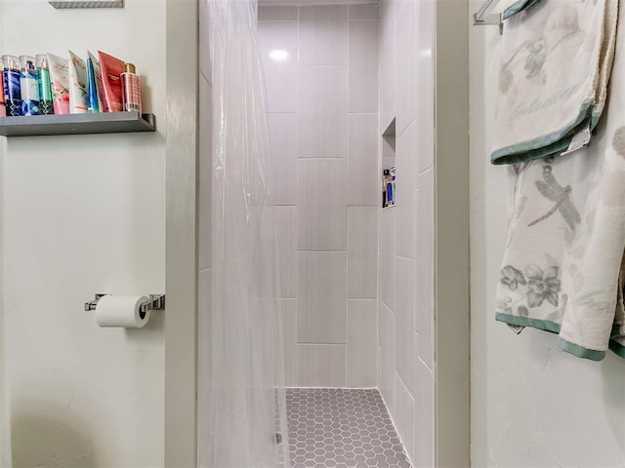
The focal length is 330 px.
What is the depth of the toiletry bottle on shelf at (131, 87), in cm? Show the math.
Endpoints: (129, 62), (133, 112)
Physical size ≈ 12.5 cm
Size in pixels = sqrt((133 - 129)^2 + (112 - 62)^2) = 50 px
Depth = focal length * physical size / size in pixels = 330 * 12.5 / 50 = 82.5 cm
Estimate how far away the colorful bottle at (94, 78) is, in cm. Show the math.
Endpoints: (89, 51), (92, 112)
Physical size ≈ 15.5 cm
Size in pixels = sqrt((92 - 89)^2 + (112 - 51)^2) = 61 px
Depth = focal length * physical size / size in pixels = 330 * 15.5 / 61 = 83.9 cm
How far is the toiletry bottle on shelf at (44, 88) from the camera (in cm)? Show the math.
Endpoints: (43, 54), (47, 114)
Physical size ≈ 15.6 cm
Size in pixels = sqrt((47 - 43)^2 + (114 - 54)^2) = 60 px
Depth = focal length * physical size / size in pixels = 330 * 15.6 / 60 = 85.8 cm
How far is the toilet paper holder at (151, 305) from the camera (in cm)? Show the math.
Endpoints: (83, 305), (164, 306)
Physical size ≈ 21.2 cm
Size in pixels = sqrt((164 - 83)^2 + (306 - 305)^2) = 81 px
Depth = focal length * physical size / size in pixels = 330 * 21.2 / 81 = 86.4 cm
